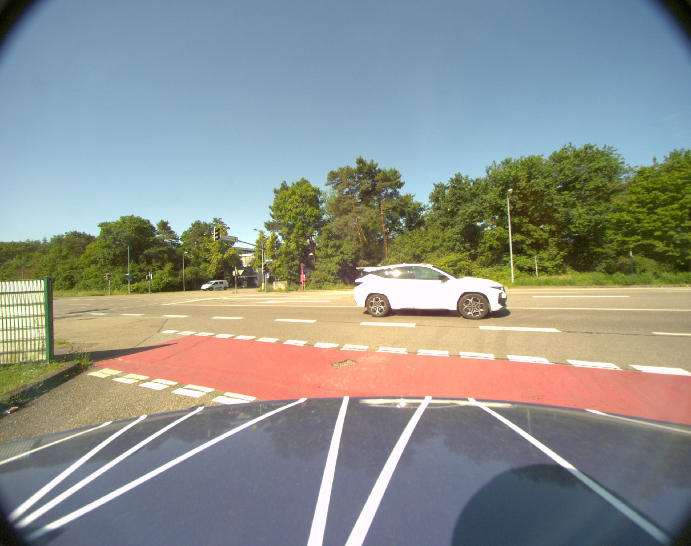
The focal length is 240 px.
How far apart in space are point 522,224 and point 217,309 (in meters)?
30.8

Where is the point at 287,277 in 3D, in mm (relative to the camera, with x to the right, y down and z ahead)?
(-8184, 298, 33504)

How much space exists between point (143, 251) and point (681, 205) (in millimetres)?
75743

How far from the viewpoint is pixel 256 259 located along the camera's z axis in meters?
59.2

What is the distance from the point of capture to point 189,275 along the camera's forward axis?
47380 mm

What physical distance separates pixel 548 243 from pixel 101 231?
74.6 m

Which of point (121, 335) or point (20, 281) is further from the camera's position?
point (20, 281)

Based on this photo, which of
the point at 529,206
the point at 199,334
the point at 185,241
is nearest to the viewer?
the point at 199,334

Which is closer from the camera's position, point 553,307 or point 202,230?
point 553,307

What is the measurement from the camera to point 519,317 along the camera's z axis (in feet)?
21.9

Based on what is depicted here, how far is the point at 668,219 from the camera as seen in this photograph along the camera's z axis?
1675 cm

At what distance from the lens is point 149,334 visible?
23.9ft

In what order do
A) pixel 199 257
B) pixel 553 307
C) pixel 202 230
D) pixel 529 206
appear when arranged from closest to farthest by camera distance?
pixel 553 307 < pixel 529 206 < pixel 199 257 < pixel 202 230

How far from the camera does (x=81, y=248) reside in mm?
56896

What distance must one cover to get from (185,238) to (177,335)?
6792 centimetres

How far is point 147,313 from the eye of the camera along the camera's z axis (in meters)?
12.0

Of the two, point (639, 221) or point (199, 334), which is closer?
point (199, 334)

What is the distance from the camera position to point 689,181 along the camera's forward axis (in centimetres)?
1684

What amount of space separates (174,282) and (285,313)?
46924 millimetres

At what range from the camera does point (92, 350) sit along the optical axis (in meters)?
5.78

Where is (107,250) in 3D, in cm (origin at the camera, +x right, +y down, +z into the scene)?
(-4480, -466, 4541)

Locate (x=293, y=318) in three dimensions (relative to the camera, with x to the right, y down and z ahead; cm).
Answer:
(-190, 154, 869)

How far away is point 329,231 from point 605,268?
30756mm
